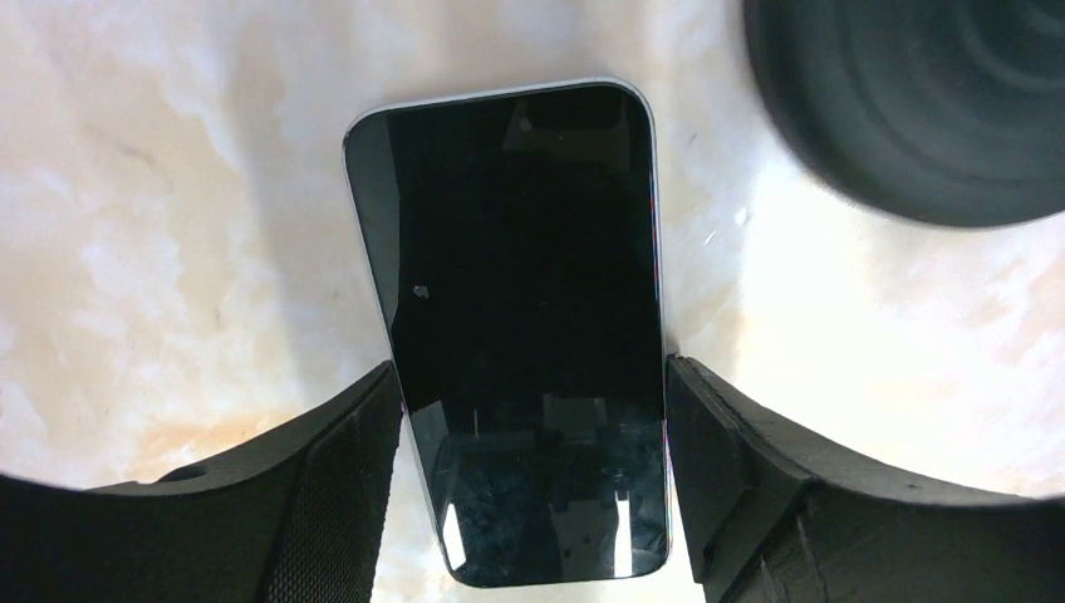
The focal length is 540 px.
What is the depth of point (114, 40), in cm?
12.4
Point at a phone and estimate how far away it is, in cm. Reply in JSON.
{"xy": [500, 179], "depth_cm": 12.9}
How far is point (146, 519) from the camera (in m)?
0.047
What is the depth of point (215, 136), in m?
0.131
